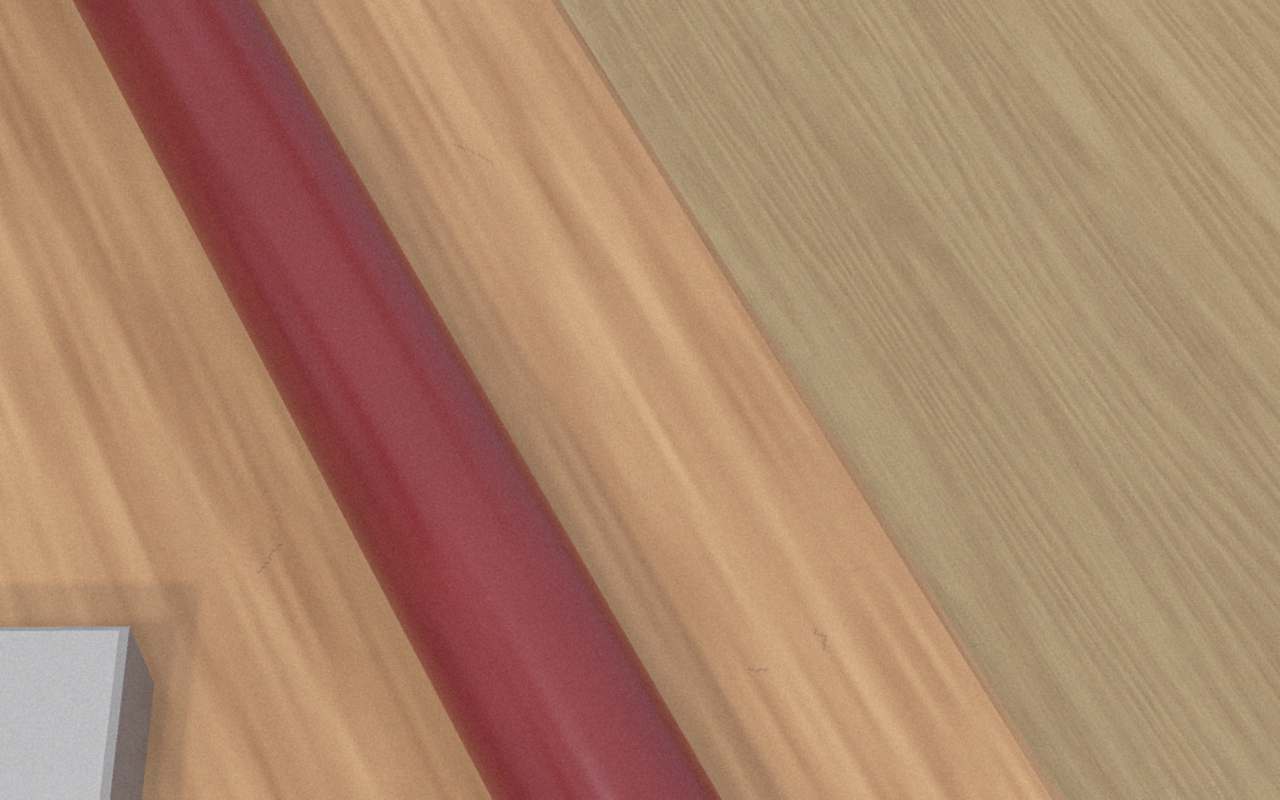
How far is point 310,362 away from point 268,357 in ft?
0.034

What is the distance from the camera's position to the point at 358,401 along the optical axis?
277 millimetres

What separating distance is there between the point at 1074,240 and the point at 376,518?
1.101 metres

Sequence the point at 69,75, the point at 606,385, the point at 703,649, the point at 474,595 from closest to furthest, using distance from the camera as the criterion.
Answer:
the point at 474,595
the point at 703,649
the point at 606,385
the point at 69,75

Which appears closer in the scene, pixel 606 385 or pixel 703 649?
pixel 703 649

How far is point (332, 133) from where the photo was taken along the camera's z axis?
0.305 m

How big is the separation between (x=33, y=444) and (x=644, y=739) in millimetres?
104

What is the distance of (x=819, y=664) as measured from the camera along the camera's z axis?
0.938 ft

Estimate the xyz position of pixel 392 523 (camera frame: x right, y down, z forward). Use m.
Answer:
(-0.032, 0.016, 0.270)

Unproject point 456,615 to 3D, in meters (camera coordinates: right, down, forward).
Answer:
(-0.023, 0.027, 0.263)

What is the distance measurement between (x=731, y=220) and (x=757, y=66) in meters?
0.125

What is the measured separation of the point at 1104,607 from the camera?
3.922ft

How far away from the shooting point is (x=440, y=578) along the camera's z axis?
26.5 cm

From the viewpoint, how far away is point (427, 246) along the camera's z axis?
31.9 cm

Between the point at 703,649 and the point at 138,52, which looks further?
the point at 138,52

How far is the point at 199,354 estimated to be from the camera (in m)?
0.308

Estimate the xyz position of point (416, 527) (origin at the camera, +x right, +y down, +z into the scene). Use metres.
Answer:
(-0.028, 0.016, 0.268)

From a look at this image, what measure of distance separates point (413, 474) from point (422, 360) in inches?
0.69

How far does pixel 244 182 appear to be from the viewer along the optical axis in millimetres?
294

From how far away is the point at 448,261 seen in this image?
31.8cm

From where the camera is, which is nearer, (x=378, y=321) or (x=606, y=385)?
(x=378, y=321)

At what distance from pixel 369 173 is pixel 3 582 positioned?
0.083 metres

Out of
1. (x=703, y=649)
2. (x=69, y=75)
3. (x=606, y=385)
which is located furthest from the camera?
(x=69, y=75)
